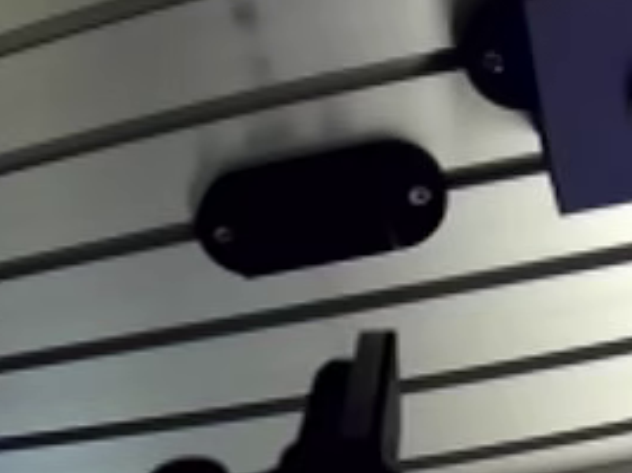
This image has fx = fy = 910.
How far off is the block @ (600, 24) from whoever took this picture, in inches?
About 10.1 in.

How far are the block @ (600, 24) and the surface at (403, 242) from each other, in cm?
Roughly 13.5 cm in a straight line.

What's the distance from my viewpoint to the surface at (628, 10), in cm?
Depth: 25.3 cm.

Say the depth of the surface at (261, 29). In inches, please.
About 13.4 in from the camera.

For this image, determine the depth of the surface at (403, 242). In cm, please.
The camera is 36.4 cm from the surface at (403, 242).

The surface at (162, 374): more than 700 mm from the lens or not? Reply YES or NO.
NO.

